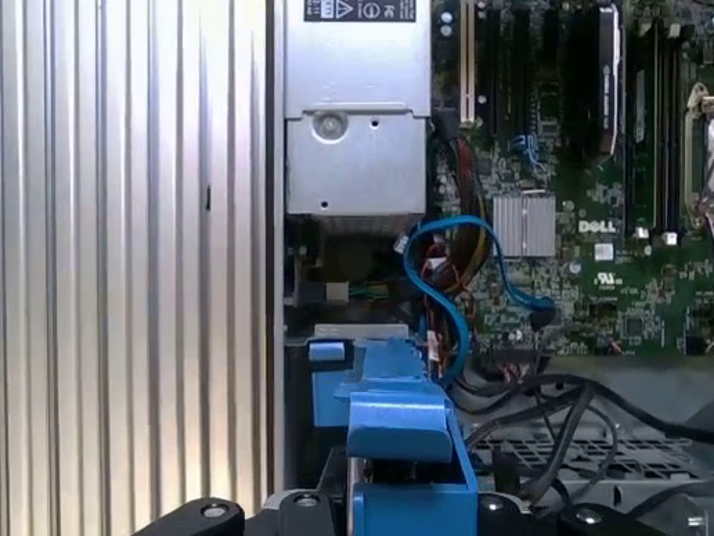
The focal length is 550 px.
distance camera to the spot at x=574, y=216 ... 39.6 cm
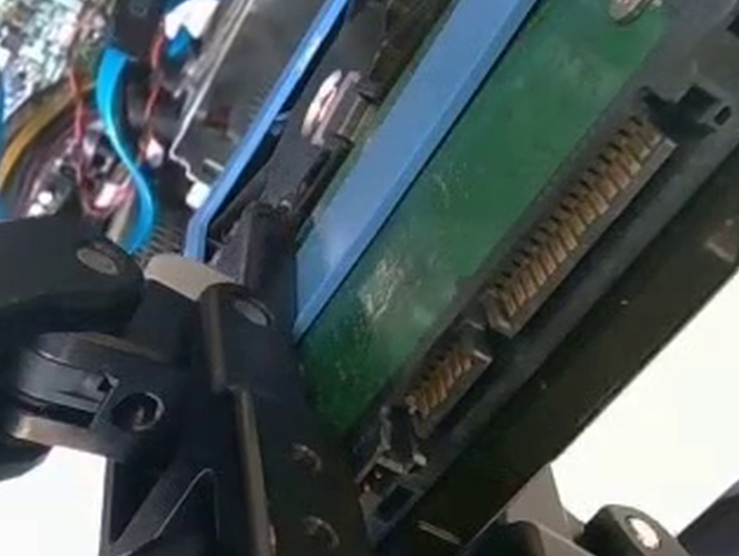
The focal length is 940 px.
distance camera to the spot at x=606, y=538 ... 11.8 cm
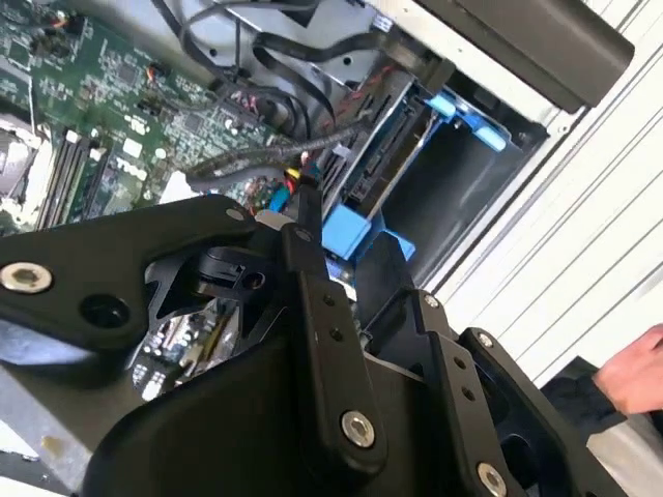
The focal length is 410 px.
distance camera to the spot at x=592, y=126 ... 34.6 cm
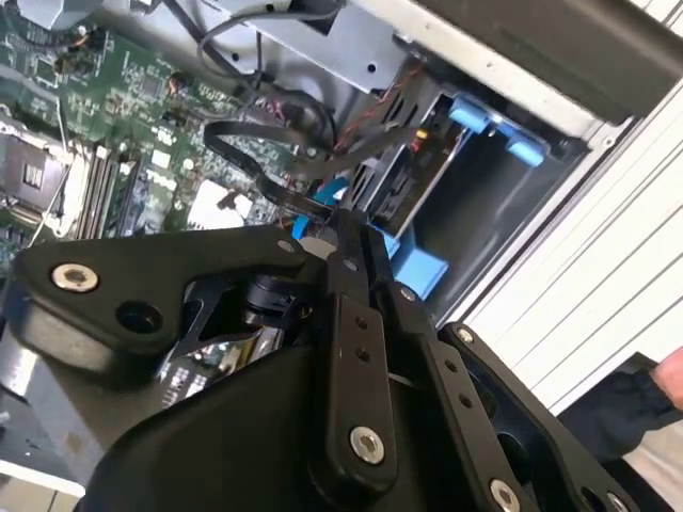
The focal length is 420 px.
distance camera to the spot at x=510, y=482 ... 6.9 cm
